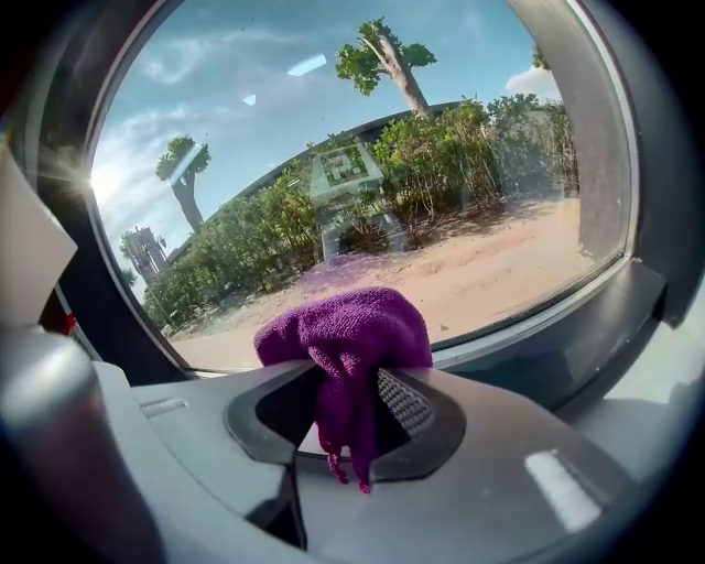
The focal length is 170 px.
<question>Tell me the distance between the camera and pixel <376, 325>. Roughly is fine.</question>
<answer>~0.09m</answer>
<question>Which one's nearer, pixel <418, 240> or pixel <336, 328>?</question>
<answer>pixel <336, 328></answer>
<question>Which is the closer of the two, pixel <311, 167> or pixel <387, 321>?</question>
<answer>pixel <387, 321></answer>
<question>Pixel <299, 311> or pixel <398, 379>, which one's closer?</question>
<answer>pixel <398, 379></answer>
<question>How far is it from pixel <387, 321> over to pixel <299, 311>? Roughly is fine.</question>
<answer>~0.06m</answer>
